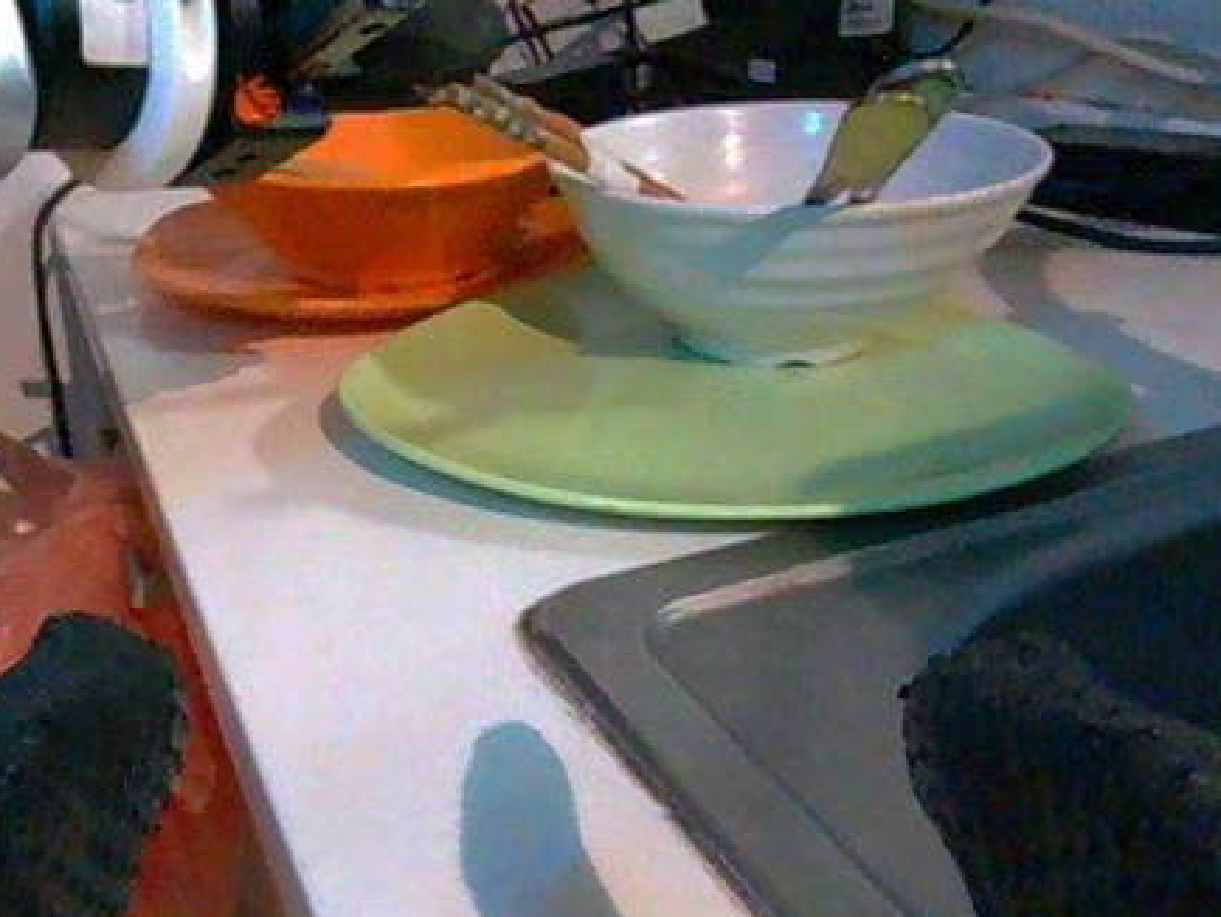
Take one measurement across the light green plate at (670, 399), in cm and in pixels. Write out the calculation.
True size ≈ 21.9 cm
Edge pixels: (352, 362), (1092, 449)
Size in pixels = √((1092 - 352)² + (449 - 362)²) = 745 px
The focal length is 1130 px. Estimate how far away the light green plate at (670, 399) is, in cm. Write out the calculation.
Depth = focal length × true size / size in pixels = 1130 × 21.9 / 745 = 33.2 cm
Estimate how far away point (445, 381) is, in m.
0.36
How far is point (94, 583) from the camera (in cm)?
45.8
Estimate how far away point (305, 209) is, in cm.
42.6
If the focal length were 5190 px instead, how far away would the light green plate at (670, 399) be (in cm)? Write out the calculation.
Depth = focal length × true size / size in pixels = 5190 × 21.9 / 745 = 152.6 cm
